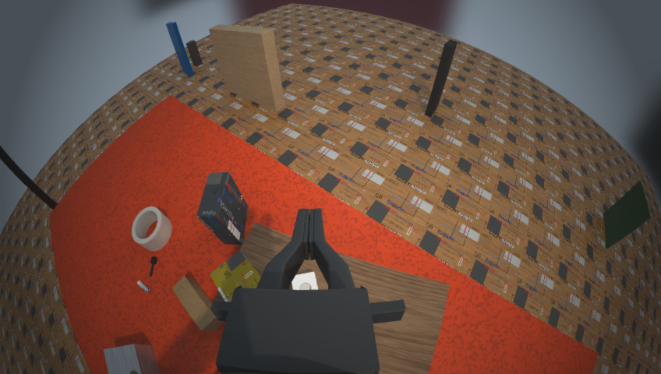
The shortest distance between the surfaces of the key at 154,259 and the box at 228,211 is 189 mm.
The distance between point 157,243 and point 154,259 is 43 mm.
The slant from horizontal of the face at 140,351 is 90 degrees.
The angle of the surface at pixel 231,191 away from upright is 0 degrees.
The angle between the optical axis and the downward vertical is 35 degrees.
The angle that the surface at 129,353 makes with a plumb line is 90 degrees.
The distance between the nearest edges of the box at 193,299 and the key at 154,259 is 107 mm.
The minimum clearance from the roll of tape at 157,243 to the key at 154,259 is 15 mm.
